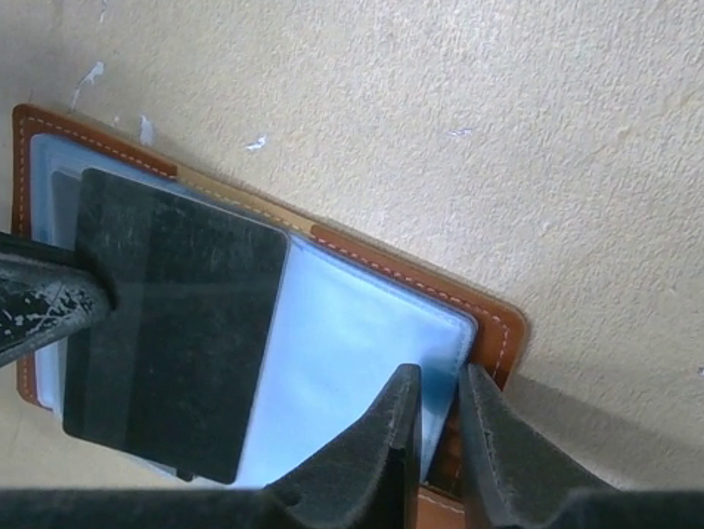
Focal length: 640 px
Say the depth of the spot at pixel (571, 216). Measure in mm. 129
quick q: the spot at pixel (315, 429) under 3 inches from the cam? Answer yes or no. no
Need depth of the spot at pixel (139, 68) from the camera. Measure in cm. 18.0
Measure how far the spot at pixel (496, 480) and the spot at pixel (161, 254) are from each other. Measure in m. 0.127
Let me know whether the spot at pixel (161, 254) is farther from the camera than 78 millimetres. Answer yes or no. yes
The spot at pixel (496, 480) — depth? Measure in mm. 77
